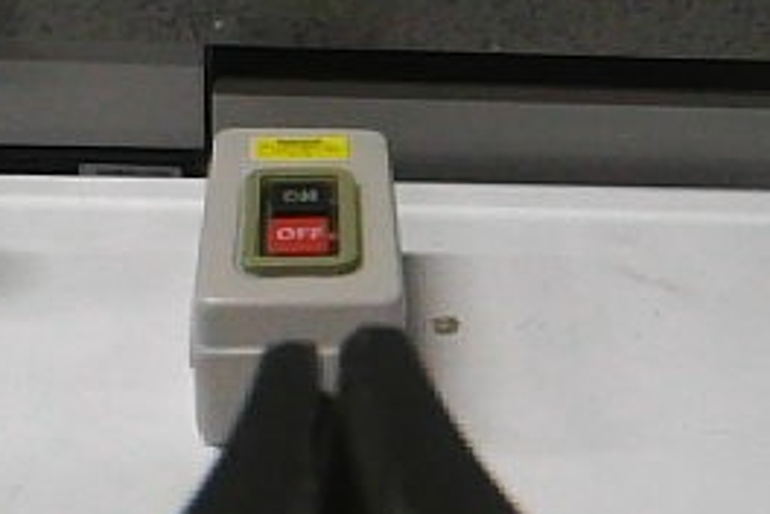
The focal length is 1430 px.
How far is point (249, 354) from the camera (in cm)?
38.4
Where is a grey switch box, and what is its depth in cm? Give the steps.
Location: (296, 255)
Opposite edges: (196, 286), (403, 286)
Apparent size = 403 − 196 = 207 px
Actual size ≈ 5.6 cm
Depth = focal length × actual size / apparent size = 1430 × 5.6 / 207 = 38.7 cm
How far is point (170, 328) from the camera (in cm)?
45.0
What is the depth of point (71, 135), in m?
0.540
